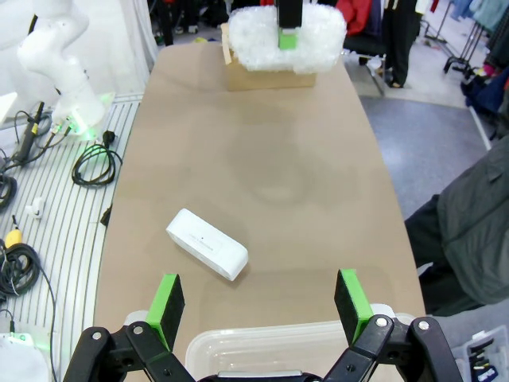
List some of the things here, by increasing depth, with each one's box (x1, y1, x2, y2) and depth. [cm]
bubble wrap: [228, 4, 346, 74]; 32.6 cm
clear plastic bin: [185, 321, 402, 382]; 41.7 cm
white rectangular box: [166, 209, 248, 281]; 43.4 cm
cardboard box: [221, 24, 317, 91]; 71.3 cm
black chair: [344, 34, 387, 96]; 187.3 cm
clothing rack: [443, 22, 484, 75]; 247.0 cm

